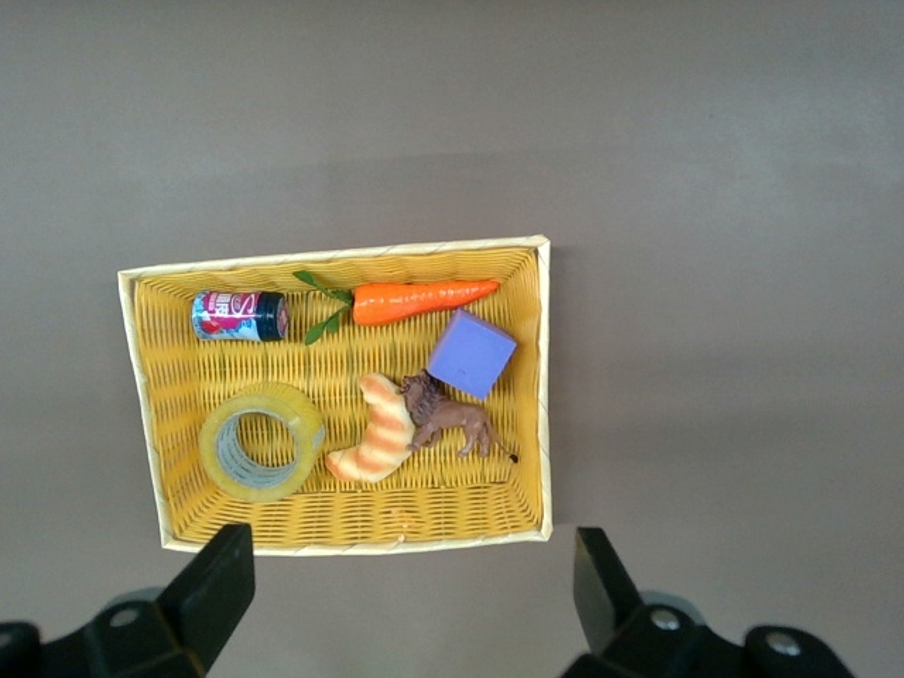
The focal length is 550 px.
**Question:** For a narrow frame that holds only half the photo, right or left, which half should go in so the tape is included?
**Answer:** Left.

**Question:** Should a person facing the camera turn right to look at the tape?
**Answer:** Yes.

